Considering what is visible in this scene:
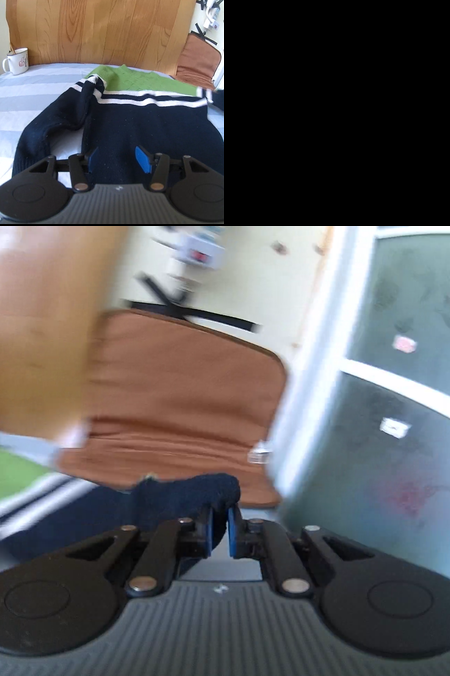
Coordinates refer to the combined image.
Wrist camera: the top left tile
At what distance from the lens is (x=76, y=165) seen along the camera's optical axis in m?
0.080

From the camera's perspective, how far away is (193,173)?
59mm

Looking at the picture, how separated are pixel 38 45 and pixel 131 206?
1.918 ft

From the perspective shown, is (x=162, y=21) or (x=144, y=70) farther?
(x=144, y=70)

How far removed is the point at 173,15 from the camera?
40.0cm

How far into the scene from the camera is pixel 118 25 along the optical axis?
432mm

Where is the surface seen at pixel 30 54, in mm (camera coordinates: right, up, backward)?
(-355, 251, -439)

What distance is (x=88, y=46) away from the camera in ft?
1.552

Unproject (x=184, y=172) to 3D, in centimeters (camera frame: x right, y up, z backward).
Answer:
(4.5, -3.8, -6.5)

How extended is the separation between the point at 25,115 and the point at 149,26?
549 mm

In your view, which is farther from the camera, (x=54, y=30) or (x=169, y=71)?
(x=169, y=71)

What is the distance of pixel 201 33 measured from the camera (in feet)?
1.531

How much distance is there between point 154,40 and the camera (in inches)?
19.39

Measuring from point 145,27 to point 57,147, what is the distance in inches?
21.16

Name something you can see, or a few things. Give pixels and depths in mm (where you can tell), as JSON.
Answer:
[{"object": "sweater", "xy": [133, 124]}, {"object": "bed", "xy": [12, 107], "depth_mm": 261}, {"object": "white mug", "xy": [17, 61], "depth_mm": 374}]

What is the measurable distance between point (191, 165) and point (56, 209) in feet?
0.291

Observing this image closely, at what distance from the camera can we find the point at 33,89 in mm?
326

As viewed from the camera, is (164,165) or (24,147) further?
(24,147)
